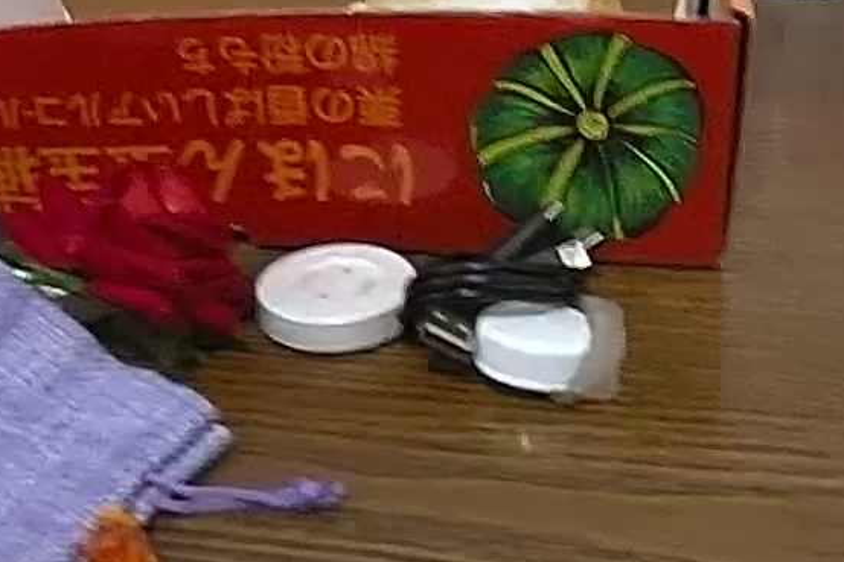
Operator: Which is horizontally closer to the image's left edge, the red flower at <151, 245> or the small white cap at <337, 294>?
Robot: The red flower.
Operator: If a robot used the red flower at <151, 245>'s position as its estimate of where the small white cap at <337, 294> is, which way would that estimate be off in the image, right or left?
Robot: Left.
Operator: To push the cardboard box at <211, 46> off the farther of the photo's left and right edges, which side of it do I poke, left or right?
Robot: Left.
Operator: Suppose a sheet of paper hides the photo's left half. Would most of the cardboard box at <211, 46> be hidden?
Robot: Yes.
